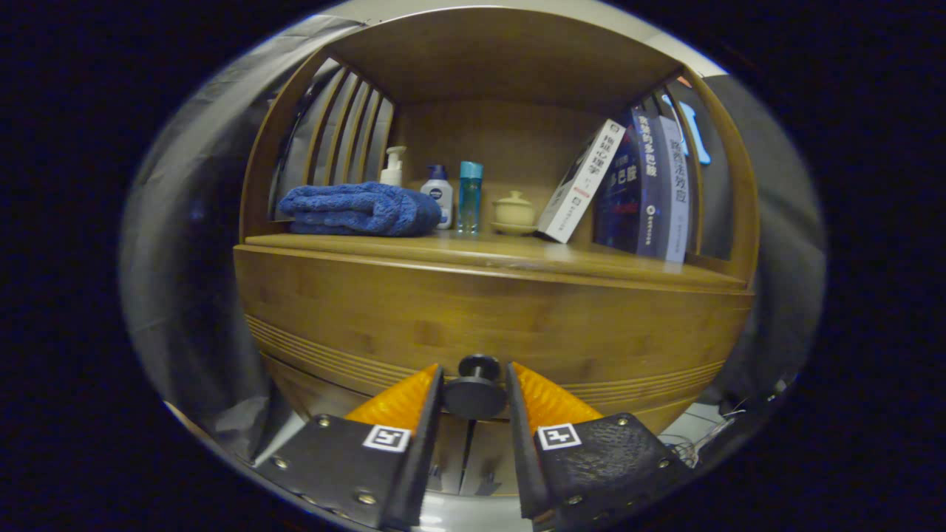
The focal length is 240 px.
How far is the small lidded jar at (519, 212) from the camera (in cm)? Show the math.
Real size ≈ 6.7 cm
Edge pixels: (493, 212), (535, 213)
Apparent size = √((535 - 493)² + (213 - 212)²) = 42 px
Distance = focal length × real size / apparent size = 240 × 6.7 / 42 = 38.3 cm
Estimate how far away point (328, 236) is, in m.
0.198
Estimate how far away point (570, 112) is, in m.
0.391
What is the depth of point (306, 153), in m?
0.459
